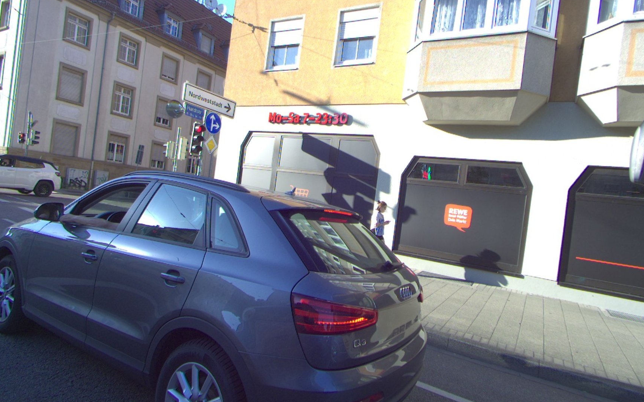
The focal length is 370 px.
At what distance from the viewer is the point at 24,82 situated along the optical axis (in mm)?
21343

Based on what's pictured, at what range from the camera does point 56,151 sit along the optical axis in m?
23.2

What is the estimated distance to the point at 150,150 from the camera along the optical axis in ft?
92.7

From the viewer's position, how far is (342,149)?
34.3ft

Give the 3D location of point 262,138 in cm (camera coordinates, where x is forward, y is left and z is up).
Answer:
(1196, 193, 195)

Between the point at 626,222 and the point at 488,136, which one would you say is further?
the point at 488,136

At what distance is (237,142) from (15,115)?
17441 mm

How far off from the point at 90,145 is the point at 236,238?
26163 millimetres

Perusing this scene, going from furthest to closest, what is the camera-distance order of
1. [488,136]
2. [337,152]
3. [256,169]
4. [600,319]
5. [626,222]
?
[256,169] → [337,152] → [488,136] → [626,222] → [600,319]

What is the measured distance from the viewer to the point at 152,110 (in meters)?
28.1

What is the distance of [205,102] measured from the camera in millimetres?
10361

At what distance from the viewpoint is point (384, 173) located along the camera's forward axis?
973 centimetres

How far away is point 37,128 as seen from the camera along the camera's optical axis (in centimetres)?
2207

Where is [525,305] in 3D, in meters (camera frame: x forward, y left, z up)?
(6.79, -3.76, -1.86)

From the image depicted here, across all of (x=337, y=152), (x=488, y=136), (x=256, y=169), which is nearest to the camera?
(x=488, y=136)

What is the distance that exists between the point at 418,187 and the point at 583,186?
3.43 meters

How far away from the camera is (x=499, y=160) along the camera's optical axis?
8420 mm

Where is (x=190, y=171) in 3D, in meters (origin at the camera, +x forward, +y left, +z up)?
(31.85, 11.39, 2.50)

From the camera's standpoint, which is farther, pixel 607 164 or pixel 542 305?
pixel 607 164

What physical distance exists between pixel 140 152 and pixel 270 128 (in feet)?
56.4

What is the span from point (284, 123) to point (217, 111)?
2034 millimetres

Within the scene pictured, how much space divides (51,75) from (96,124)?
3.57 meters

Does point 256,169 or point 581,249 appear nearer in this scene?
point 581,249
